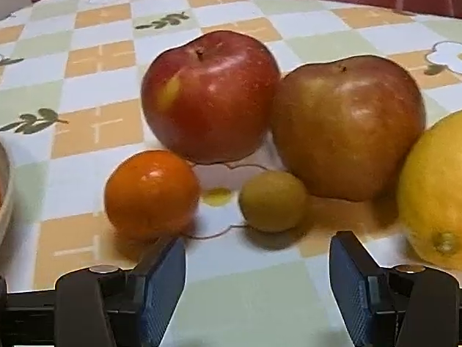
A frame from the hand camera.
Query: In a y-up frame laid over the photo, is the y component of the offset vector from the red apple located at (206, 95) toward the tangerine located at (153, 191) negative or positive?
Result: negative
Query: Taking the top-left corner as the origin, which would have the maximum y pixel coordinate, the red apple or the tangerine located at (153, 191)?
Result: the tangerine
